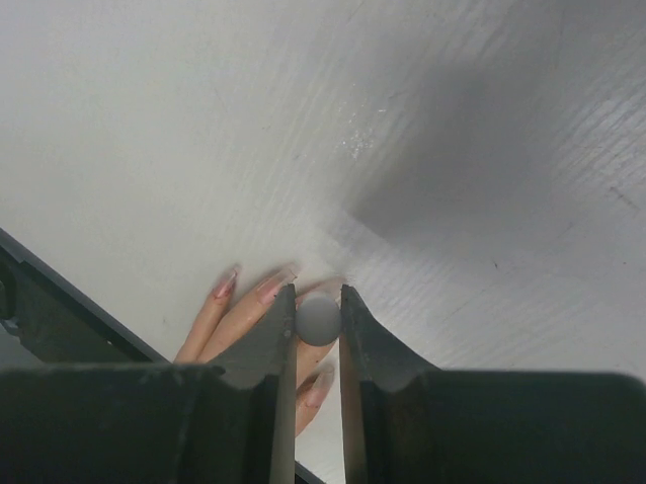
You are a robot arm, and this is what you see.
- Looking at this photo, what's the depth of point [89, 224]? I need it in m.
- about 0.242 meters
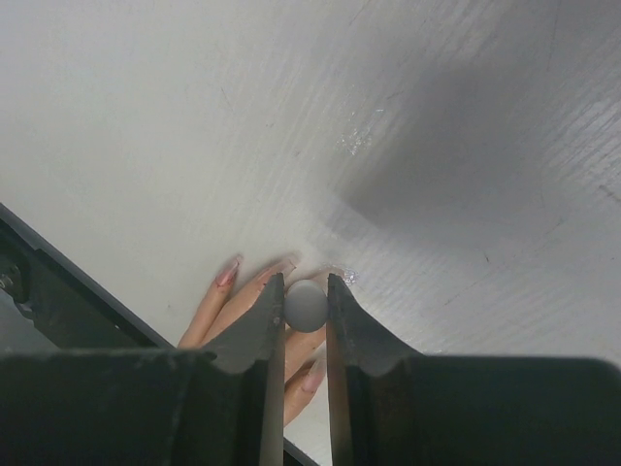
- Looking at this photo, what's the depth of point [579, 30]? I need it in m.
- about 0.099 meters
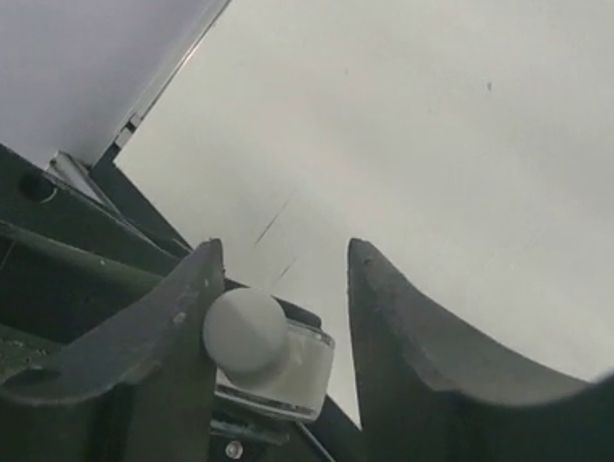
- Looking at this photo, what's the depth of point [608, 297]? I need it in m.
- about 0.430 meters
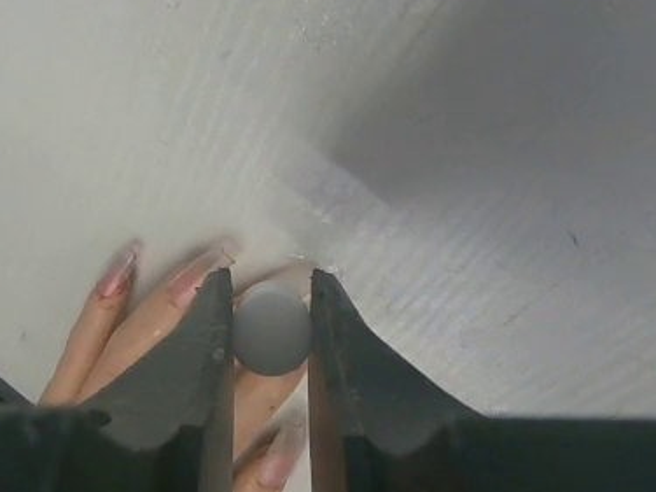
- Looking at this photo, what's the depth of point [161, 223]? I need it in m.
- about 0.193 meters
